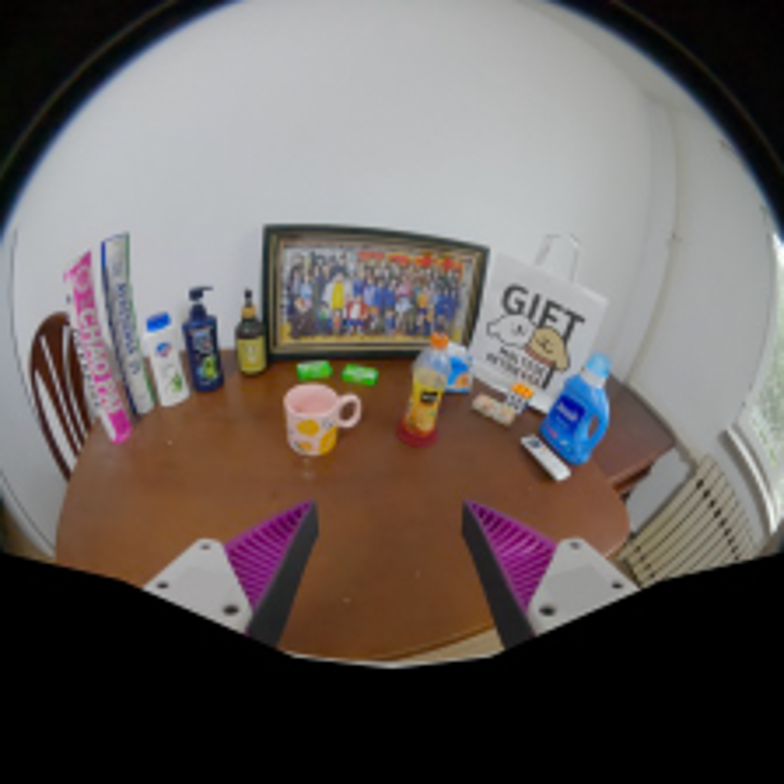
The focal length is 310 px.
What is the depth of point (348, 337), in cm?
80.7
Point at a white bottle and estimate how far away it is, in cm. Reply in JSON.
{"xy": [162, 348], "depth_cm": 48.4}
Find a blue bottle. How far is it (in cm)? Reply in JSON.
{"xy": [579, 418], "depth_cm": 58.2}
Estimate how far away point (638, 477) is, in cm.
87.3
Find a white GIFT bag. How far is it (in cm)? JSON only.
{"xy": [537, 327], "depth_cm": 69.1}
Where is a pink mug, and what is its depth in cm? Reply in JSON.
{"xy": [320, 435], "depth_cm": 50.9}
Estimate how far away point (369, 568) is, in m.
0.374
